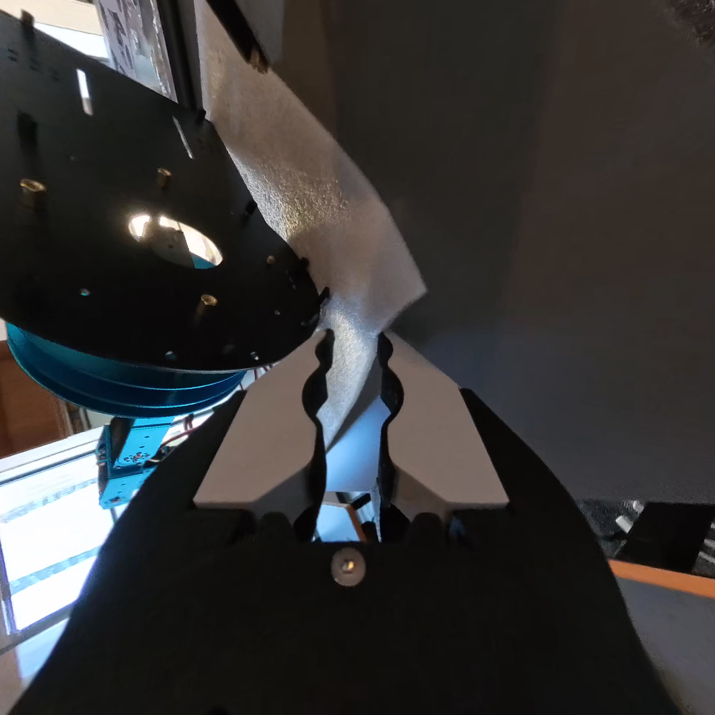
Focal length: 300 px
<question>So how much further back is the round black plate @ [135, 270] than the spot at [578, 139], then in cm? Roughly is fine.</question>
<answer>5 cm</answer>
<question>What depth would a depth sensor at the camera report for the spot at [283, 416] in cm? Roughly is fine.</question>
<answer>9 cm</answer>
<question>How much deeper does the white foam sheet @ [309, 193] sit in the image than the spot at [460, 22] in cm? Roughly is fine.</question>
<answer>9 cm</answer>
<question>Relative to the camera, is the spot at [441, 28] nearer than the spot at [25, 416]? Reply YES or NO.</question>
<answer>YES</answer>
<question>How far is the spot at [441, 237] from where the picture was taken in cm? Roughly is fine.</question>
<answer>11 cm</answer>
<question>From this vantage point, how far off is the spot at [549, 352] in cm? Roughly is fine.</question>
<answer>9 cm</answer>
